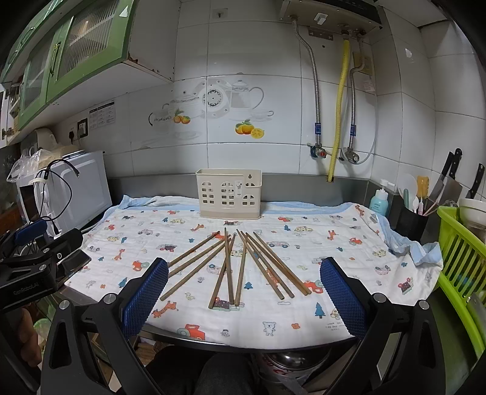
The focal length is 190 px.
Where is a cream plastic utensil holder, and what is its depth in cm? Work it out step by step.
Location: (228, 192)
Endpoints: (198, 194), (260, 194)
Apparent size = 260 − 198 = 62 px
True size ≈ 18.9 cm
Depth = focal length × true size ÷ apparent size = 190 × 18.9 ÷ 62 = 57.9 cm
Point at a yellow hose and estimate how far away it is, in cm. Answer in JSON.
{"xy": [338, 100], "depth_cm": 48.7}
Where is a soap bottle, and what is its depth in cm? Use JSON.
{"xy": [378, 203], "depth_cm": 50.0}
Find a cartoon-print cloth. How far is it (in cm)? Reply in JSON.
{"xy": [129, 238], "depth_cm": 46.5}
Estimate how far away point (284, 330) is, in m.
0.24
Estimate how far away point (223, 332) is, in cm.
23.8
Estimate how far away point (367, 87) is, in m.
0.47
